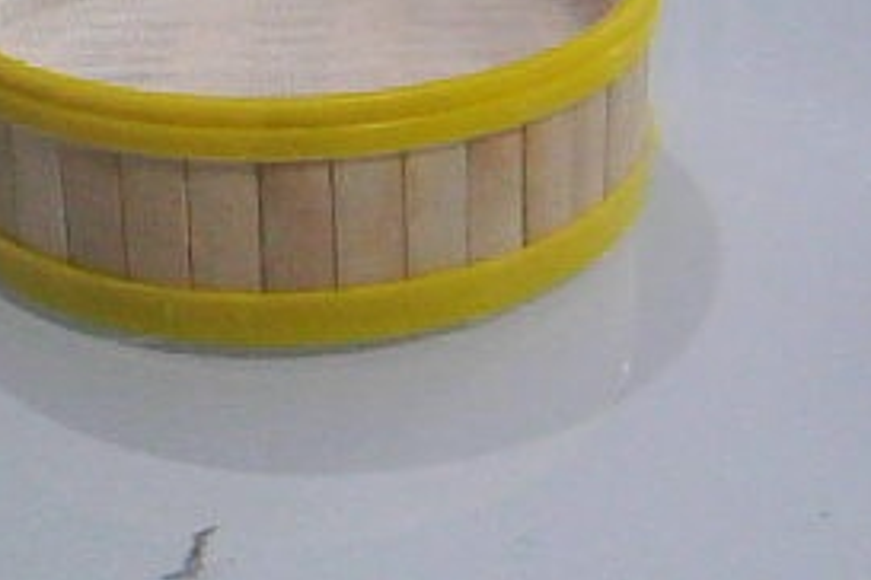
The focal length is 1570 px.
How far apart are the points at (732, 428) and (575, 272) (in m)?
0.070
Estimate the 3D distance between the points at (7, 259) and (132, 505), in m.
0.091
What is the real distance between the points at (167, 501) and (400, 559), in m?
0.056
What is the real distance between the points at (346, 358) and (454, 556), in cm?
7.4
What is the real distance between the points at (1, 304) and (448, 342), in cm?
12.2
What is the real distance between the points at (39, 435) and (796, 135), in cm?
26.5
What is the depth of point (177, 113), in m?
0.382
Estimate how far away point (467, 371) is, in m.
0.400
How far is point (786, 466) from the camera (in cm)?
36.5
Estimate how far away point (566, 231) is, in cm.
42.0
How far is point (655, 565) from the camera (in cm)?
33.5
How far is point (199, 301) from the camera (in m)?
0.395
